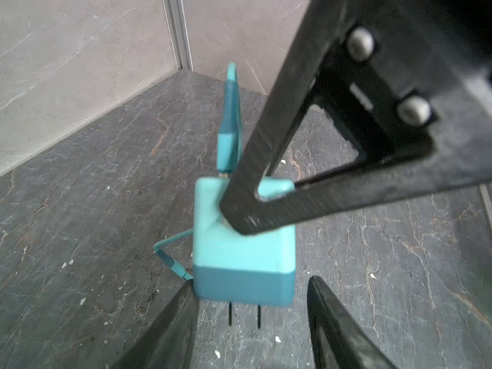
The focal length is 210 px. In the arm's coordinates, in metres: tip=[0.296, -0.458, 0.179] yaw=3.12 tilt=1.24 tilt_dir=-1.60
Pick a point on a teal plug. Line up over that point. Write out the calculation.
Teal plug: at (243, 243)
Spot straight below the gripper: (252, 293)
Offset right in the picture ≈ -0.004 m
Offset up in the picture ≈ 0.008 m
Picture right, in the arm's axes = (cos(yaw), sin(yaw)) = (cos(3.12), sin(3.12)) = (-1.000, 0.022)
Picture up, in the arm's axes = (-sin(yaw), cos(yaw)) = (-0.022, -1.000)
Move = offset right × picture right + offset up × picture up = -0.004 × (-1.000, 0.022) + 0.008 × (-0.022, -1.000) = (0.004, -0.008) m
Target = tip + move = (0.296, -0.458) + (0.004, -0.008) = (0.300, -0.466) m
Distance to move = √(0.004² + (-0.008)²) = 0.009 m
Already lined up (within 0.02 m)? 0.009 < 0.02, so yes
